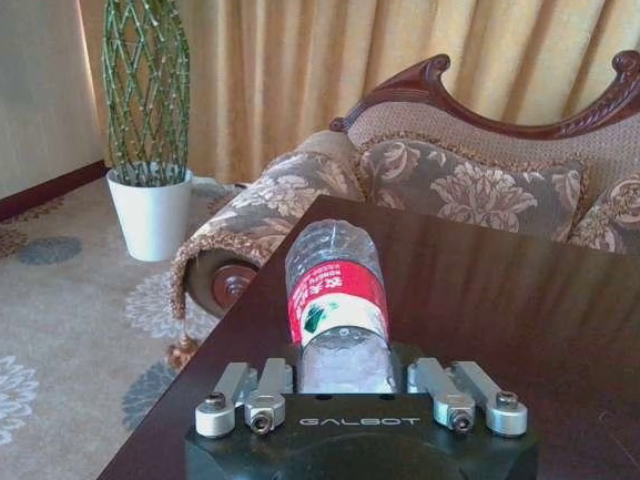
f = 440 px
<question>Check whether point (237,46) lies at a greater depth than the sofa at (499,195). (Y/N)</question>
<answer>Y</answer>
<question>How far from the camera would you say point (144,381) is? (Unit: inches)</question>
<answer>50.2 inches</answer>
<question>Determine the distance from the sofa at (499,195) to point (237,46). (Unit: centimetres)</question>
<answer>147.3 centimetres</answer>
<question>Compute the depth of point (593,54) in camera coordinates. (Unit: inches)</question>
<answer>70.0 inches</answer>
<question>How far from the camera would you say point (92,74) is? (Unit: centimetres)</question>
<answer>237.9 centimetres</answer>
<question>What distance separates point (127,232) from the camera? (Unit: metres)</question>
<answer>1.802 metres</answer>
